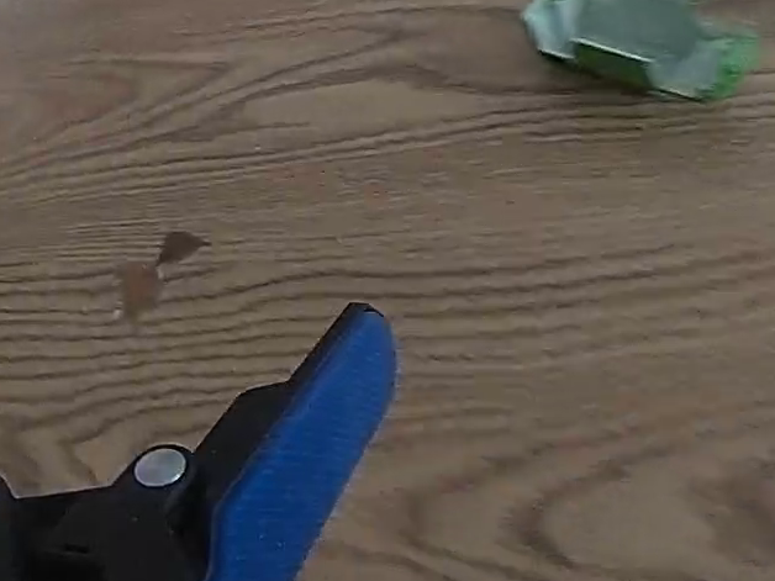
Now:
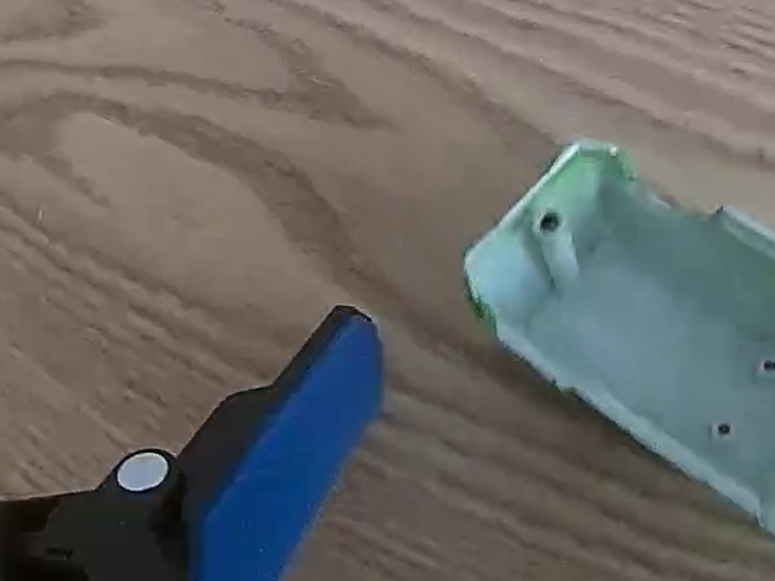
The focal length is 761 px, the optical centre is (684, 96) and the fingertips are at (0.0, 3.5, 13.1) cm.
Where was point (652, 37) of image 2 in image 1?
out of view
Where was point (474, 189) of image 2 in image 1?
[498, 38]
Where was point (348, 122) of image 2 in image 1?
[418, 37]
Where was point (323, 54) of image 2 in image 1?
[389, 22]
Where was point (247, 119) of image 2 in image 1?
[367, 59]
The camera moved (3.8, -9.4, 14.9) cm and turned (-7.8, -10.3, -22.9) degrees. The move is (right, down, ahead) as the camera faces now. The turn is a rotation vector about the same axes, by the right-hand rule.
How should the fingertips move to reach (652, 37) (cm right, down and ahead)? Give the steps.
In image 1: out of view, so can't triangulate
Estimated depth ≈ 15.9 cm
Right of the camera = (x − centre x) × depth ÷ focal length = (652 − 684) × 15.9 ÷ 761 = -0.7 cm
Down from the camera = (y − centre y) × depth ÷ focal length = (37 − 96) × 15.9 ÷ 761 = -1.2 cm
Offset = (right, down, depth) − fingertips = (-0.7, -1.2, 15.9) − (0.0, 3.5, 13.1) = (-0.7, -4.7, 2.8) cm
Between the fingers? no
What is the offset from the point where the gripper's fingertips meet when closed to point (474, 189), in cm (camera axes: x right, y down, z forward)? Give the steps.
In image 1: (498, 38)
Lens distortion: small
With the camera's turn undone = (498, 38) rotated by (7.8, 10.3, 22.9) degrees = (690, -104)
Parallax in y = -104 − 189 = -293 px
Pixels from centre = -104 − 96 = -200 px
Depth = (focal length × move down − pixels from centre × move ahead) ÷ parallax = (761 × (-9.4) − (-200) × 14.9) ÷ (-293) = (-7153.4 − (-2980)) ÷ (-293) = -4173.4 ÷ (-293) = 14.2 cm
Right of the camera = (x − centre x) × depth ÷ focal length = (474 − 684) × 14.2 ÷ 761 = -3.9 cm
Down from the camera = (y − centre y) × depth ÷ focal length = (189 − 96) × 14.2 ÷ 761 = 1.7 cm
Offset = (right, down, depth) − fingertips = (-3.9, 1.7, 14.2) − (0.0, 3.5, 13.1) = (-3.9, -1.8, 1.1) cm
Between the fingers? no
